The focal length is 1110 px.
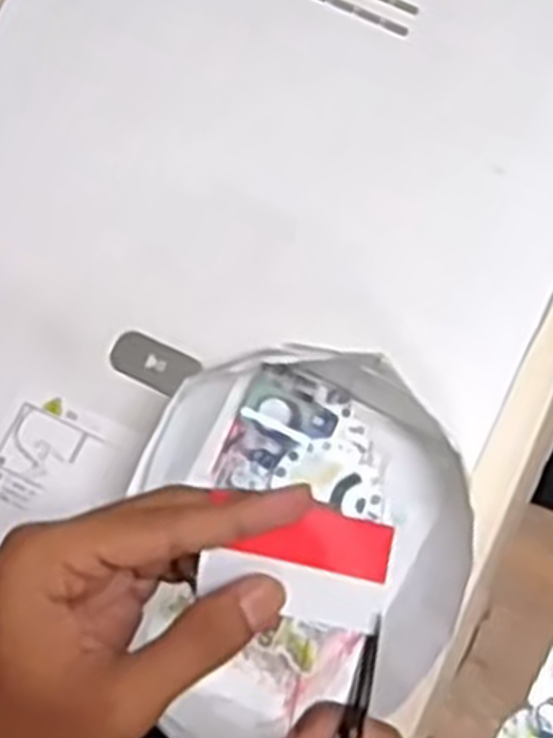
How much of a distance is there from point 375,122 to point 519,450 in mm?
200

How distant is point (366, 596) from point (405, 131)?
13.15 inches

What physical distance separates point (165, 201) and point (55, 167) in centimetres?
6.5

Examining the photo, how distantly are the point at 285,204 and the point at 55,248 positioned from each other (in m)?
0.129

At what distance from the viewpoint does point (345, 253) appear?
1.994 feet

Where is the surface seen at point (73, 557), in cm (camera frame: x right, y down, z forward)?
(-6.6, 6.1, 35.7)

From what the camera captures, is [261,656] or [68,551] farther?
[261,656]

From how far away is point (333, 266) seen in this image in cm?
60.5

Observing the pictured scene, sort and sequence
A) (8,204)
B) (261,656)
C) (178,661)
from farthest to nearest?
(8,204) → (261,656) → (178,661)

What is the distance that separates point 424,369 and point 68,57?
0.270 meters

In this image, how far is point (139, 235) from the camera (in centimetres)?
60.8

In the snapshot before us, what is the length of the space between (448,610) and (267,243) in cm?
21.6

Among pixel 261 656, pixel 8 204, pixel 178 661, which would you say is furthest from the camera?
pixel 8 204

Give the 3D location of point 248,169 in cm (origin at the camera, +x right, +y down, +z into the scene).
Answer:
(-1.6, -11.3, 62.3)

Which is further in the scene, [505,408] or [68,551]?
[505,408]

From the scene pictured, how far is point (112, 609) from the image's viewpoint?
0.389 meters

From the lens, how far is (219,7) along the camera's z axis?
25.36 inches

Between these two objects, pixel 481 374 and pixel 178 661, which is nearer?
pixel 178 661

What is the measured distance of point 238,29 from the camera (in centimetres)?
64.3

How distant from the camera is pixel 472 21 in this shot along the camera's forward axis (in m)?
0.646

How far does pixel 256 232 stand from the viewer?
0.611 meters

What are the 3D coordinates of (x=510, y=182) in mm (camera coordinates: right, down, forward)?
(128, -103, 619)

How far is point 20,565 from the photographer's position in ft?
1.160
